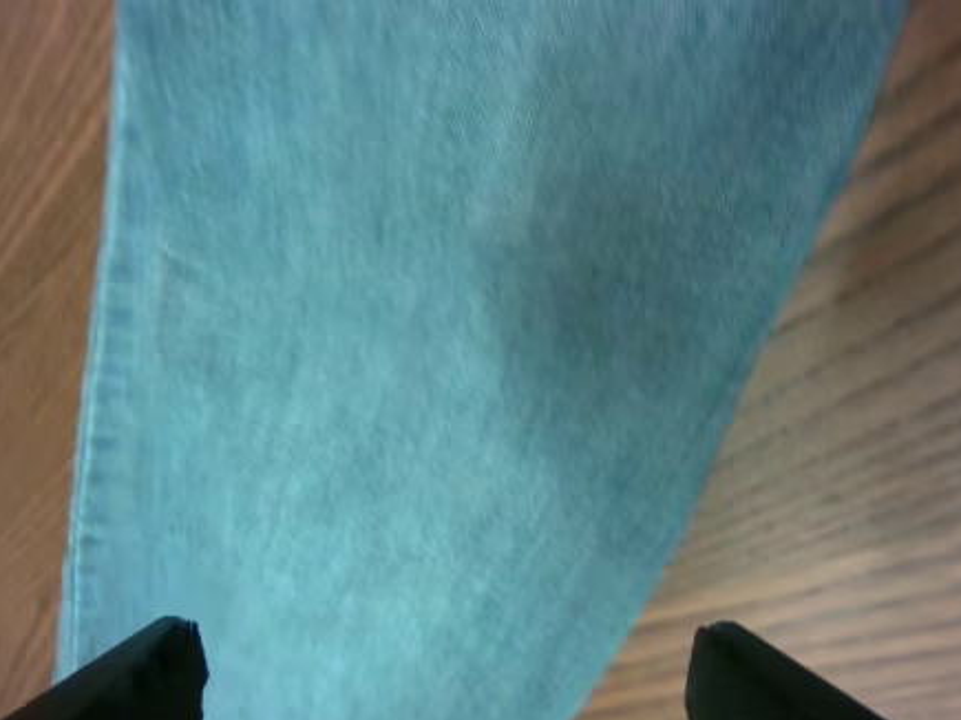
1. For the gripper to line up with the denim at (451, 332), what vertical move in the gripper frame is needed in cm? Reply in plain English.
Go 0.7 cm up.
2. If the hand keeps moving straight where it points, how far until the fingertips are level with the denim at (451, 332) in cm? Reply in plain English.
11.0 cm ahead.
